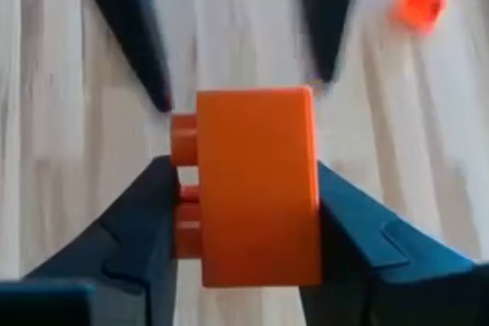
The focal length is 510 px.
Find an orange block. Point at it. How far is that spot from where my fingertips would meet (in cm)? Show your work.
Where the fingertips would meet: pixel (232, 179), depth ≈ 10.9 cm
Orange block: pixel (258, 184), depth ≈ 8.2 cm
Forward = object depth - fingertip depth = 8.2 - 10.9 = -2.7 cm
Right of the fingertips ≈ 0.2 cm
Down from the fingertips ≈ -0.4 cm
Total distance = sqrt(forward^2 + right^2 + down^2) = sqrt((-2.7)^2 + 0.2^2 + (-0.4)^2) = 2.7 cm
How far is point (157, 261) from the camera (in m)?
0.070
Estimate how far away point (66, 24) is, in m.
0.381
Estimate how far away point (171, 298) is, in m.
0.089
